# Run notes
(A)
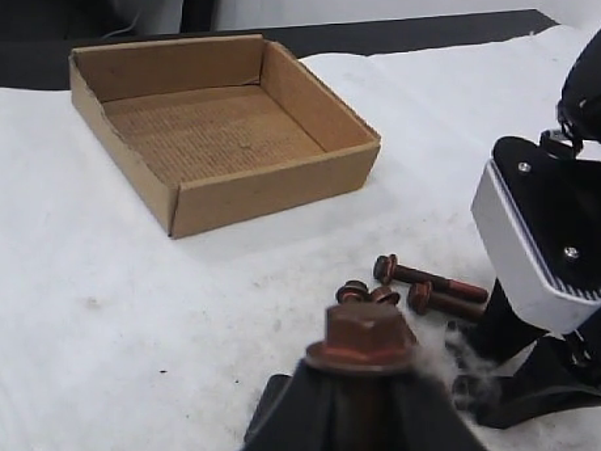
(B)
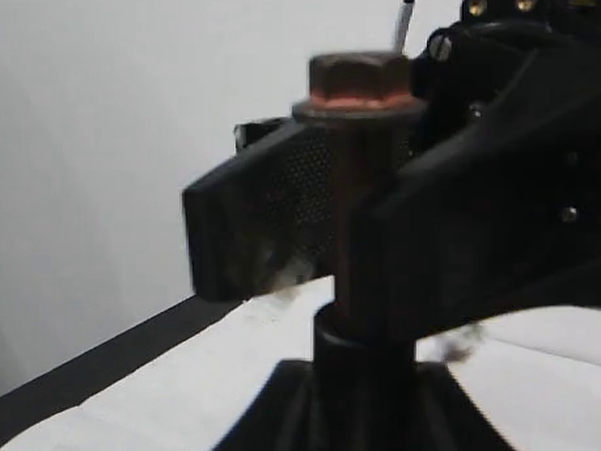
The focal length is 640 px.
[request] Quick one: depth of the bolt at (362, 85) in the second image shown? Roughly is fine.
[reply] 91 mm.
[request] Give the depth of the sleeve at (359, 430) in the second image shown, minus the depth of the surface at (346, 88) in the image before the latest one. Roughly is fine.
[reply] -474 mm.
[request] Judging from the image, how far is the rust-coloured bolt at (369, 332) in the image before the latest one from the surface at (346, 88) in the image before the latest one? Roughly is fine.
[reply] 495 mm.
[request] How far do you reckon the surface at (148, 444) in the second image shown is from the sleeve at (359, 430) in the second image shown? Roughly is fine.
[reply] 519 mm.
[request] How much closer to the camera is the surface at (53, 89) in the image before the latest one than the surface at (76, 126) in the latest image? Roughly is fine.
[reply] 579 mm.
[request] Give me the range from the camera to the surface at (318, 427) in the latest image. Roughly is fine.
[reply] 107 mm.
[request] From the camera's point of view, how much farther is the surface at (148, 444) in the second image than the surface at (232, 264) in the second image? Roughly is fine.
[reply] 459 mm.
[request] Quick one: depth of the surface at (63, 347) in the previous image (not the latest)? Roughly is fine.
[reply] 317 mm.
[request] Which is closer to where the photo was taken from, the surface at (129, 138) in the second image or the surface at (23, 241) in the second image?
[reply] The surface at (129, 138) in the second image.
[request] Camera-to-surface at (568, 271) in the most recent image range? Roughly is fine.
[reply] 120 mm.
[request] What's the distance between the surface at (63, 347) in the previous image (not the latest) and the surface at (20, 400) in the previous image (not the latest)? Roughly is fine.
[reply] 32 mm.
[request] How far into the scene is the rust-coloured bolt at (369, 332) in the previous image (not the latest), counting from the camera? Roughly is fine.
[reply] 104 mm.
